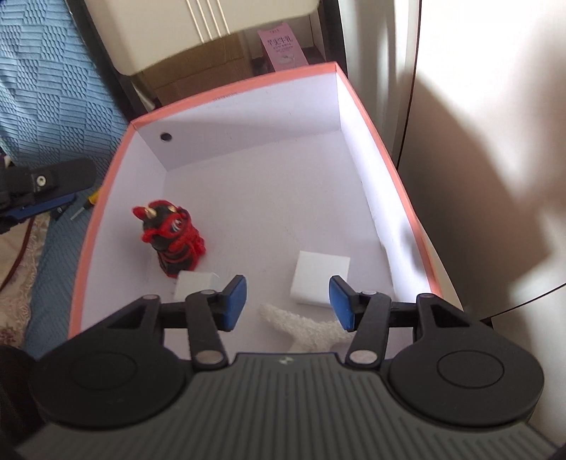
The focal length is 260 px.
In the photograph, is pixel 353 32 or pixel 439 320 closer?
pixel 439 320

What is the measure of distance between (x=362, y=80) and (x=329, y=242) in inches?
18.51

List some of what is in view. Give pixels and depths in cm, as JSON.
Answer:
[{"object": "large white block", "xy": [320, 281], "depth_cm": 24.1}, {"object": "smaller white block", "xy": [195, 283], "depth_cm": 26.4}, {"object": "pink carton", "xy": [283, 50], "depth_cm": 103.0}]

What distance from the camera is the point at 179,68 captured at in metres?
0.83

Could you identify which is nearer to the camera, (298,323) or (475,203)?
(298,323)

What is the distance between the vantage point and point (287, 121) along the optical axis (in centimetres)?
35.9

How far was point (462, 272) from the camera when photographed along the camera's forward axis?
1.159ft

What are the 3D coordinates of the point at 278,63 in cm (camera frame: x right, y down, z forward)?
(-3.4, -67.9, 102.9)

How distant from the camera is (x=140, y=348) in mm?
53

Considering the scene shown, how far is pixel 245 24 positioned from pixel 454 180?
14.34 inches

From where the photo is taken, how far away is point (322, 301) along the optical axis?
23.2 centimetres

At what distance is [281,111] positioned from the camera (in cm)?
34.4

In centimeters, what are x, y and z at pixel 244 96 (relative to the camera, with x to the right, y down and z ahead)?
(-5.4, -15.6, 31.7)

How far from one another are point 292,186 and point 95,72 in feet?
1.10

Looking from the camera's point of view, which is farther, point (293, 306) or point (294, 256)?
point (294, 256)

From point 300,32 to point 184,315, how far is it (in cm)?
141.7

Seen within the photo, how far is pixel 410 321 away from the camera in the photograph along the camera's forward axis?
82 mm

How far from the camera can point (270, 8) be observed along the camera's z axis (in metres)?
0.26
